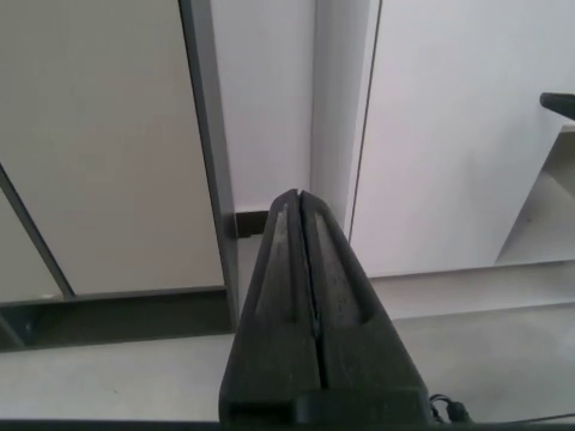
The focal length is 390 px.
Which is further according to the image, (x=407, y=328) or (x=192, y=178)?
(x=407, y=328)

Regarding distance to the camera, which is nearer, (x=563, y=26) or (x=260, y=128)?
(x=563, y=26)

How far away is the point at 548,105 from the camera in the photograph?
372 mm

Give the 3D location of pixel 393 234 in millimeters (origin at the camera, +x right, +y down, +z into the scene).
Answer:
(124, 22, 467)

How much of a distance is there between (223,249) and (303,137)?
0.249 meters

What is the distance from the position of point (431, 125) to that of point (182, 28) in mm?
240

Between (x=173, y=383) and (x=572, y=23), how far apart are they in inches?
22.60

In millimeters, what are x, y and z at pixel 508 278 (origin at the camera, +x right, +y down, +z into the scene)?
(340, 97, 617)

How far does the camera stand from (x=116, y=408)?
48.8 cm

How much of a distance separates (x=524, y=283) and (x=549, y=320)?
0.202 feet

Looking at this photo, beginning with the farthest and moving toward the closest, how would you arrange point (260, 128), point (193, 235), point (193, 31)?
point (260, 128) → point (193, 235) → point (193, 31)

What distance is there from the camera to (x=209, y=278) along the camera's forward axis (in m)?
0.483

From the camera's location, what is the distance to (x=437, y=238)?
0.481 metres

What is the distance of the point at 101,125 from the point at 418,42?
0.931ft

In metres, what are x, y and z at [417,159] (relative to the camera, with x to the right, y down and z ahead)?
(0.131, -0.056, 0.403)

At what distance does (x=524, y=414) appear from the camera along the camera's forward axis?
1.651 feet

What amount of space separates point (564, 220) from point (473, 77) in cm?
36.1

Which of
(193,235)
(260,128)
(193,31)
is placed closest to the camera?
(193,31)

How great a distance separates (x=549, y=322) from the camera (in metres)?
0.592

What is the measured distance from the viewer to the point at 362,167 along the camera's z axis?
40.3 centimetres

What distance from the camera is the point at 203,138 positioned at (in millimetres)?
364

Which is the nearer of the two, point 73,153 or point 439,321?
point 73,153

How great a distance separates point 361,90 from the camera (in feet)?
1.148
